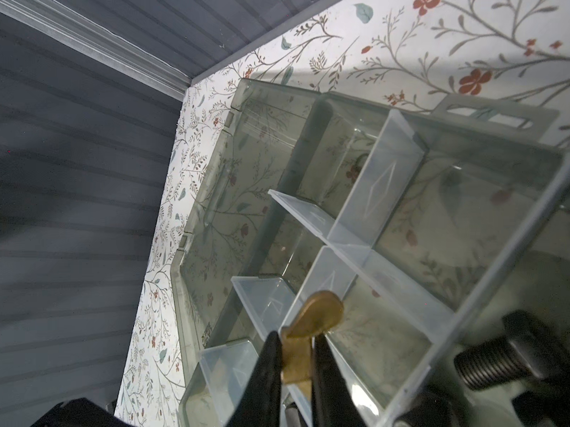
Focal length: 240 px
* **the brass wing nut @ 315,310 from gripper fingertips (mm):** 19
